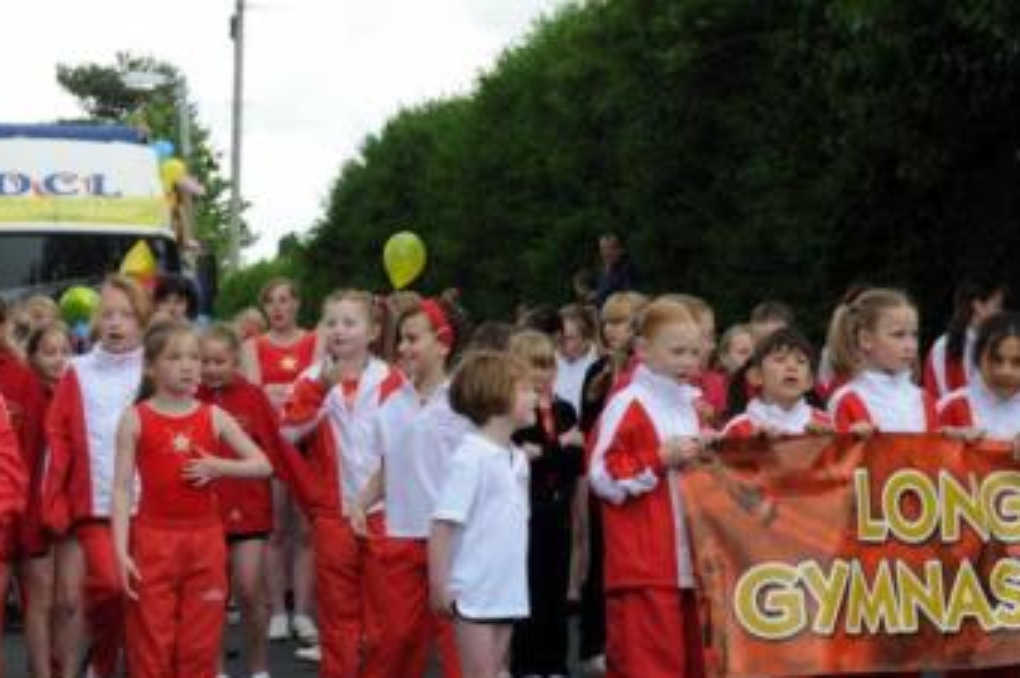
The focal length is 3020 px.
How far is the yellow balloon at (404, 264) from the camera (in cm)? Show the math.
Endpoints: (404, 230), (404, 289)
Actual span ≈ 38.9 cm
Span in pixels = 289 − 230 = 59 px
Distance = focal length × actual span ÷ span in pixels = 3020 × 38.9 ÷ 59 = 1991.2 cm
